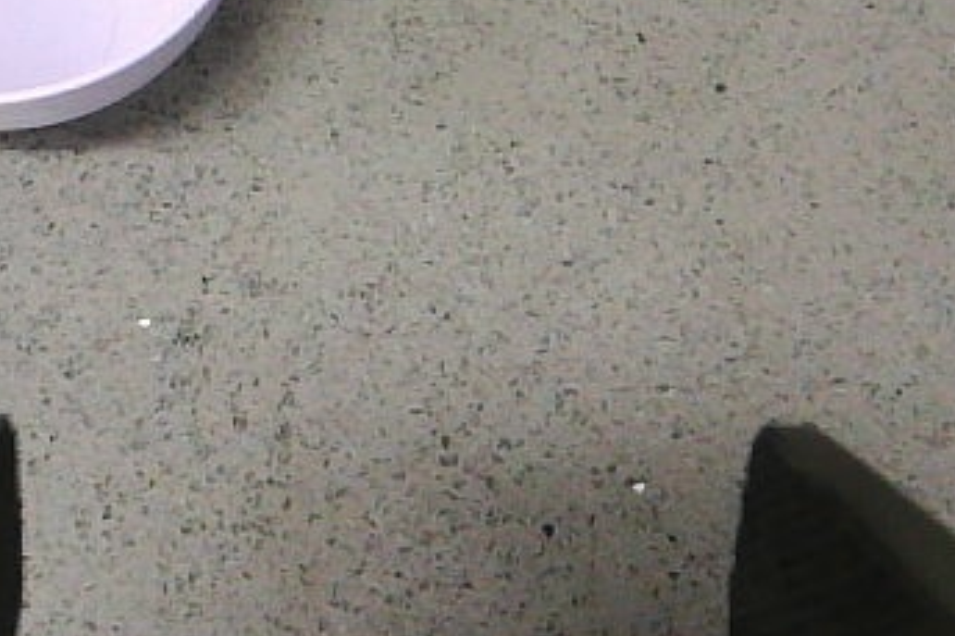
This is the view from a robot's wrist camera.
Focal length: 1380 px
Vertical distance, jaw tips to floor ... 22.5 cm.
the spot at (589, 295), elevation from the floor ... 0.0 cm.
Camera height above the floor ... 34.7 cm.
